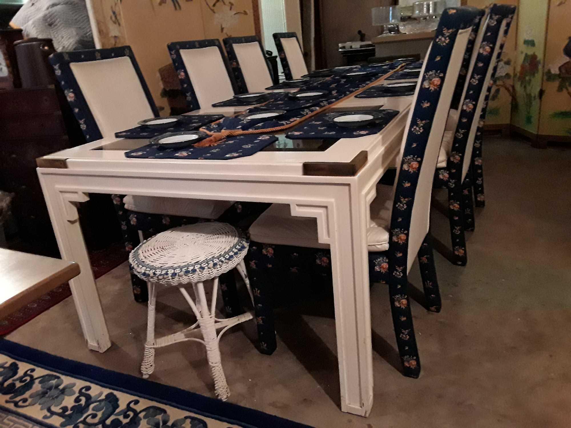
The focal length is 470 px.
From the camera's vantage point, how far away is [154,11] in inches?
102

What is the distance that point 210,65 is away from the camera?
246 cm

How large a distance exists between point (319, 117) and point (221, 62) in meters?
1.26

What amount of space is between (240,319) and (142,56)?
67.6 inches

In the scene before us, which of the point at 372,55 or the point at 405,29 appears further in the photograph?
the point at 372,55

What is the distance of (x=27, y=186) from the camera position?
230cm

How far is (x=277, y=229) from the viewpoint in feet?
4.20

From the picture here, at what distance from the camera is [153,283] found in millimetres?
1294

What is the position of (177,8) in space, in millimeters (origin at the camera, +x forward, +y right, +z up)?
(2822, -654, 1248)

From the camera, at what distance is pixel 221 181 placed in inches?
44.2

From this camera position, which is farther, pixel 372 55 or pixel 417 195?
pixel 372 55

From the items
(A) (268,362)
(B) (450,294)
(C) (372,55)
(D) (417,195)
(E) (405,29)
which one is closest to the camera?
(D) (417,195)

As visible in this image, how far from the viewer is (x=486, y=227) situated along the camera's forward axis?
7.44ft

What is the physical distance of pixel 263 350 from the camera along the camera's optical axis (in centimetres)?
148

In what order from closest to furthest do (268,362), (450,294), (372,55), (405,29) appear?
(268,362) → (450,294) → (405,29) → (372,55)

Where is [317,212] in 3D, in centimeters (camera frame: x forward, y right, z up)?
(104, 7, 0)

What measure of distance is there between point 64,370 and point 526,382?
1392 mm

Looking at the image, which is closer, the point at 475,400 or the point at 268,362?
the point at 475,400

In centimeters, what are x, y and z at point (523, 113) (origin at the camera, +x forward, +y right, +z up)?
(378, 194, 82)

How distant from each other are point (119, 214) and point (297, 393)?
949mm

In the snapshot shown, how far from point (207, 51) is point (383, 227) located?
168 cm

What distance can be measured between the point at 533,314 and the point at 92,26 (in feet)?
7.25

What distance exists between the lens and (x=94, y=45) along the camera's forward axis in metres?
2.29
